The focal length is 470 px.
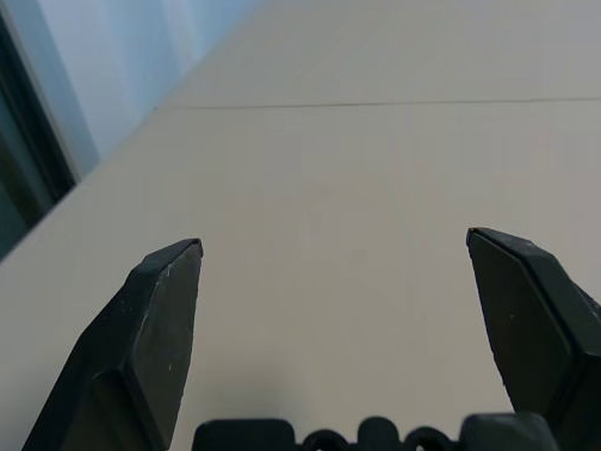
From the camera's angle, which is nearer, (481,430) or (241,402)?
(481,430)

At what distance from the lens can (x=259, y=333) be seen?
253mm

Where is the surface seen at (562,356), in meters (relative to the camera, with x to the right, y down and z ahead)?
(0.045, 0.022, 0.079)

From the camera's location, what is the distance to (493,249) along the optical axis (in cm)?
11.0

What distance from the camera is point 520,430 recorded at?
0.06 m

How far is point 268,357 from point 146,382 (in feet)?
0.53

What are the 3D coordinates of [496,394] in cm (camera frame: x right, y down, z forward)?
(8.9, 7.6, 21.0)

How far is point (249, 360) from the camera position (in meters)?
0.24

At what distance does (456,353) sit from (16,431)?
0.690 feet

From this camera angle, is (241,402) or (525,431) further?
(241,402)

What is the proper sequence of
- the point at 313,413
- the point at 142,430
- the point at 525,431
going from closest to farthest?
1. the point at 525,431
2. the point at 142,430
3. the point at 313,413

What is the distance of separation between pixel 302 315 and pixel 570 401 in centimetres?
18.8

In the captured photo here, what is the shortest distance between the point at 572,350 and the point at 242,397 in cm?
17.1

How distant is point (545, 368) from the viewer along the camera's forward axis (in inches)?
3.33

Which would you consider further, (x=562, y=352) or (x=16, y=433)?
(x=16, y=433)

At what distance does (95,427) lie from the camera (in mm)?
75

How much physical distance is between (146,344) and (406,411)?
155 millimetres

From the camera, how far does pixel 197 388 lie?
8.90 inches

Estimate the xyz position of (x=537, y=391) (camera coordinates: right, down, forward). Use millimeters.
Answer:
(44, 31, 87)

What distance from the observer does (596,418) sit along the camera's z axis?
0.07m

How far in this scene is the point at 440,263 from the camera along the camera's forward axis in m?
0.29

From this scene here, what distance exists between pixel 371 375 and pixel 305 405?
0.04 metres

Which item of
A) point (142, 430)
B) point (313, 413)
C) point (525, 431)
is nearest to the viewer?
point (525, 431)
